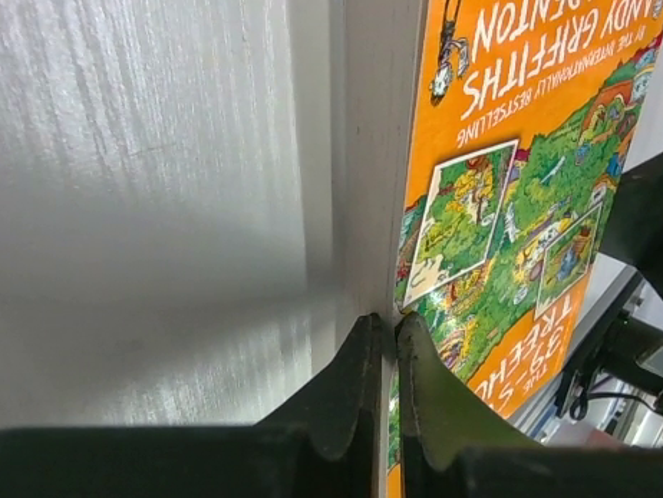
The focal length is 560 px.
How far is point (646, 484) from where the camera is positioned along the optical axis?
0.097 feet

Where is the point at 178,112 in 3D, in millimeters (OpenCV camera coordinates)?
(-25, -22, 94)

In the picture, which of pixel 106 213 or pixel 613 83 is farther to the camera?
pixel 613 83

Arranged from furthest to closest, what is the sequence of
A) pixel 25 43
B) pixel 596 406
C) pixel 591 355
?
pixel 596 406
pixel 591 355
pixel 25 43

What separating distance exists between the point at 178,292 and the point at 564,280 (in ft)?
0.540

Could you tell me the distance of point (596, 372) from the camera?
1.671 feet

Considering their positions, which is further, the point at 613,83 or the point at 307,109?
the point at 613,83

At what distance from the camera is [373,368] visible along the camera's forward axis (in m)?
0.107

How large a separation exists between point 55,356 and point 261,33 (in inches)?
2.52

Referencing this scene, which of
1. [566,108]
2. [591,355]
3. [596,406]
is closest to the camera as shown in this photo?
[566,108]

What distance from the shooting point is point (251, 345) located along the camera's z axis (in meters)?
0.133

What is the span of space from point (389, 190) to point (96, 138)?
5.8cm

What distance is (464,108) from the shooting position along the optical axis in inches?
4.65

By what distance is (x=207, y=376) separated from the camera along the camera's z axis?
0.125 m

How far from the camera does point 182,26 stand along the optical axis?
8.8 centimetres

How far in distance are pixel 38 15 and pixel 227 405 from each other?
0.299 ft

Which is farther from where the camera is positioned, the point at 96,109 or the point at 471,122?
the point at 471,122

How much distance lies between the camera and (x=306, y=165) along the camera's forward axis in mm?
122

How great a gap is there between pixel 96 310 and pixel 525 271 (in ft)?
0.449

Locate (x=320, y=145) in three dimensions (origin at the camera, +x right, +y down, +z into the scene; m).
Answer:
(-0.002, -0.022, 0.122)

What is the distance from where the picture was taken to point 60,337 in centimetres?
9.4

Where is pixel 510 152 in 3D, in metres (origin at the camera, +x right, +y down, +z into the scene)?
(0.046, -0.025, 0.142)
